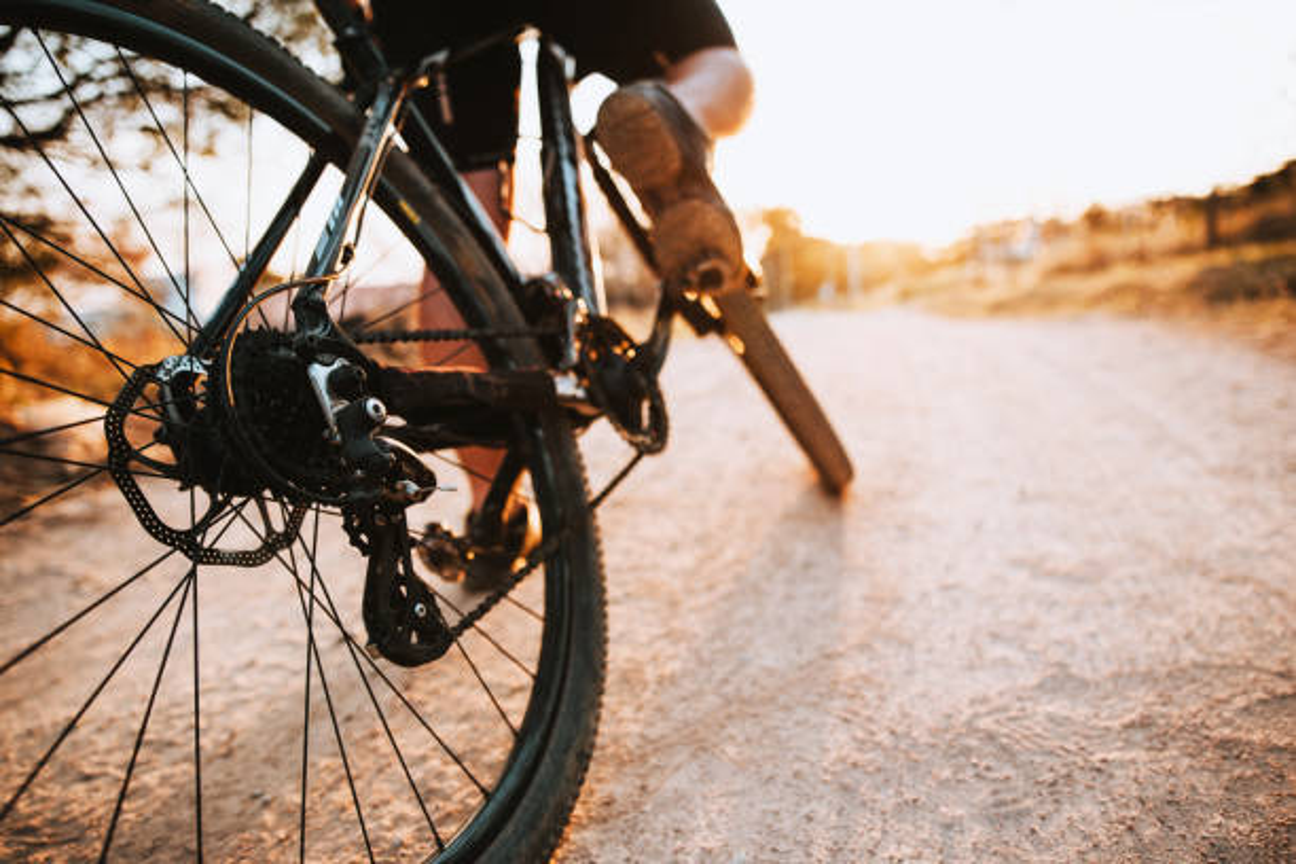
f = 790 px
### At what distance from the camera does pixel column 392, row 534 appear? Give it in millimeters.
546 mm

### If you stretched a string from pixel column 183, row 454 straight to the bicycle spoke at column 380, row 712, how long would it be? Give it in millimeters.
222 mm

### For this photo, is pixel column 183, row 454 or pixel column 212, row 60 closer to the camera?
Pixel column 183, row 454

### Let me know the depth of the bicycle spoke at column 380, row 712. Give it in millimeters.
560 mm

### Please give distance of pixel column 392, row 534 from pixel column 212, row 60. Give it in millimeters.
374 mm

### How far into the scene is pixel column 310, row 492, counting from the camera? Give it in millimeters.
525 mm

